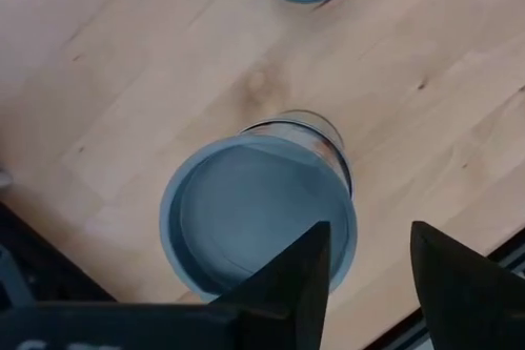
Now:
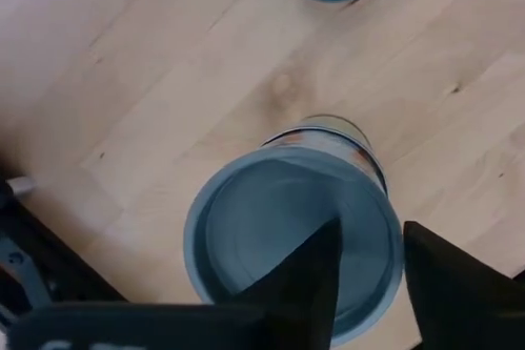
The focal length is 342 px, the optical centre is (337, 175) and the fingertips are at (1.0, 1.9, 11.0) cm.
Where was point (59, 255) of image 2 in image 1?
[38, 250]
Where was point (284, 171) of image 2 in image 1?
[251, 154]
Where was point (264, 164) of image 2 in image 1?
[232, 150]
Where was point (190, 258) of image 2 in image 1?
[168, 244]
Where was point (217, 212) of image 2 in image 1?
[190, 199]
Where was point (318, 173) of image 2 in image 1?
[281, 158]
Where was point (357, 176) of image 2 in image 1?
[315, 161]
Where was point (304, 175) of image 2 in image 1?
[269, 156]
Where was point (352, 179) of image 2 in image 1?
[312, 164]
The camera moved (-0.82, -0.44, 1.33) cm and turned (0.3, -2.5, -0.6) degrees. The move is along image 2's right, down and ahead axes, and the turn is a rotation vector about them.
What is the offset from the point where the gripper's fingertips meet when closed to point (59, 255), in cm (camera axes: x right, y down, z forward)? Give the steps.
Match in image 1: (38, 250)
Lens distortion: small
Without the rotation = (38, 250) rotated by (-0.3, 2.5, 0.6) degrees = (62, 246)
Parallax in y = 246 - 255 = -9 px, too small to triangulate
Depth ≈ 25.6 cm
Right of the camera ≈ -21.1 cm
Down from the camera ≈ 6.1 cm
Offset = (right, down, depth) - fingertips = (-21.1, 6.1, 25.6) - (1.0, 1.9, 11.0) = (-22.1, 4.2, 14.6) cm
If I closed now, would that point be between the fingertips? no
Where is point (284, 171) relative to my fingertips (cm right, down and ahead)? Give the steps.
Match in image 1: (251, 154)
Lens distortion: small
Without the rotation = (251, 154) rotated by (-0.3, 2.5, 0.6) degrees = (267, 155)
Parallax in x = 267 - 284 = -17 px
Pixels from centre = 267 - 337 = -70 px
Depth = (focal length * move right - pixels from centre * move ahead) / parallax = (342 * (-0.82) - (-70) * 1.33) / (-17) = (-280.44 - (-93.1)) / (-17) = -187.34 / (-17) = 11.0 cm
Right of the camera = (x - centre x) * depth / focal length = (284 - 337) * 11.0 / 342 = -1.7 cm
Down from the camera = (y - centre y) * depth / focal length = (171 - 175) * 11.0 / 342 = -0.1 cm
Offset = (right, down, depth) - fingertips = (-1.7, -0.1, 11.0) - (1.0, 1.9, 11.0) = (-2.7, -2.0, 0.0) cm
If I closed now, would that point be between the fingertips? no
